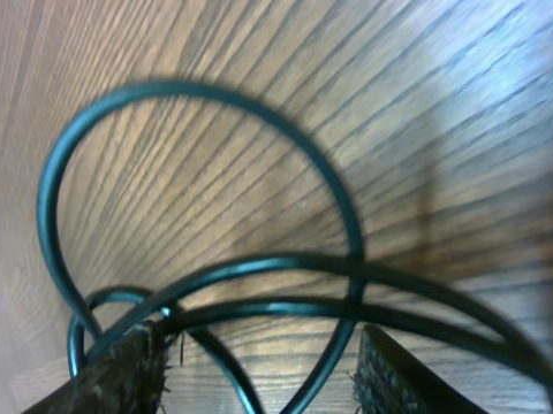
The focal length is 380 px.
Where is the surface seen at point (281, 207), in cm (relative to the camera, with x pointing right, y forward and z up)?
(0.2, 15.0, 0.0)

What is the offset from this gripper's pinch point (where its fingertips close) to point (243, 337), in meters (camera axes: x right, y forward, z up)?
(-0.014, 0.096, -0.033)

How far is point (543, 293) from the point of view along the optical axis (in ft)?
0.332

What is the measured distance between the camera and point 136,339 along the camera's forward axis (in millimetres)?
81

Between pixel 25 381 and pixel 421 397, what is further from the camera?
pixel 25 381

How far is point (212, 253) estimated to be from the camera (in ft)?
0.614

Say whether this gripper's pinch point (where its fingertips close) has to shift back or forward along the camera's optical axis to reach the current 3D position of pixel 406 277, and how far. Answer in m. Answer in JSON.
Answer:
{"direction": "forward", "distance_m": 0.029}

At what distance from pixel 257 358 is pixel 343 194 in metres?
0.105

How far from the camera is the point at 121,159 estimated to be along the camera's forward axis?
0.708 ft

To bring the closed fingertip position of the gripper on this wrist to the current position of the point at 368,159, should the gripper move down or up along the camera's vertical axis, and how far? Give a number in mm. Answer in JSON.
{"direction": "up", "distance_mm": 50}

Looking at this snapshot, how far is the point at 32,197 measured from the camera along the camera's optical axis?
0.335 meters

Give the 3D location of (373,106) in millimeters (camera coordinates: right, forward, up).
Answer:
(30, 115, 31)

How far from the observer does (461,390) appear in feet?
0.407

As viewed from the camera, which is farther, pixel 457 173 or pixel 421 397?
pixel 457 173

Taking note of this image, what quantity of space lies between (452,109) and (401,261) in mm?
50

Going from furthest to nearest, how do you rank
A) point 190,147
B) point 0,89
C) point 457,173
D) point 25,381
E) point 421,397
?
point 25,381
point 0,89
point 190,147
point 457,173
point 421,397

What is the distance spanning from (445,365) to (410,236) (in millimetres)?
46

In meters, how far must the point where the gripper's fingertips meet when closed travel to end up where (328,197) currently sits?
0.059

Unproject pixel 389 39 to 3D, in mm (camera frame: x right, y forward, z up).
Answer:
(32, 107, 48)

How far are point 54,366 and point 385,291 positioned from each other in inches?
19.07

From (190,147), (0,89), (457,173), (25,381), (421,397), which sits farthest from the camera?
(25,381)

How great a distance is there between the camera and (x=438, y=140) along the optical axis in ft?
0.349

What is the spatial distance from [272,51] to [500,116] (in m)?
0.076

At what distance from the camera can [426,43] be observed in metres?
0.101

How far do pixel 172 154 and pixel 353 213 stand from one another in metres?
0.100

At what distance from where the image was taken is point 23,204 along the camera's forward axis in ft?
1.172

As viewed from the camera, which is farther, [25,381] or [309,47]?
[25,381]
